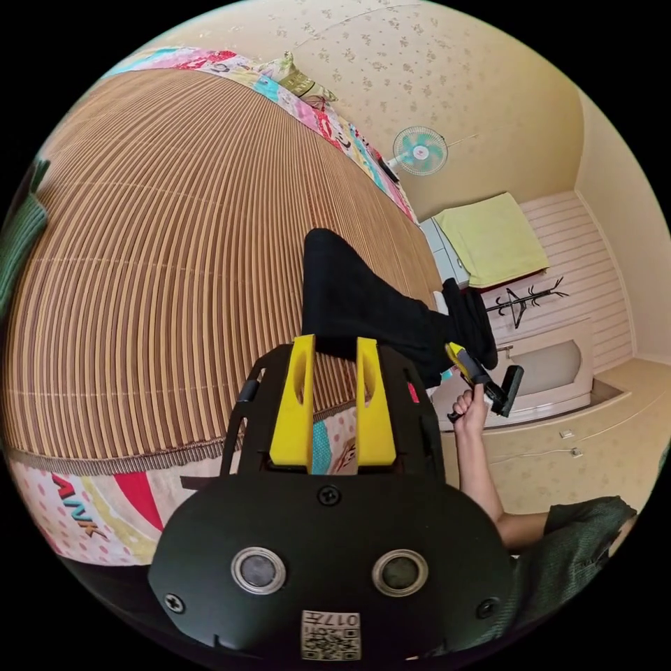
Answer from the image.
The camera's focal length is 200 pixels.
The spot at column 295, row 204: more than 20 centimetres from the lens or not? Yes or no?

Yes.

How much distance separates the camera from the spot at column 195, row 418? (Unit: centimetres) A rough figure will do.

Around 12 centimetres.

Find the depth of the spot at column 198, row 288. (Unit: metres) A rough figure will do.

The spot at column 198, row 288 sits about 0.14 metres away.

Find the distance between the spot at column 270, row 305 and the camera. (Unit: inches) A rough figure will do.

Roughly 8 inches.

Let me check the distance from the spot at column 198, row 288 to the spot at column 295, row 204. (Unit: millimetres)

Estimated: 217 millimetres.

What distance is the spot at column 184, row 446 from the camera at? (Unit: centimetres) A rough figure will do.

The depth is 10 centimetres.

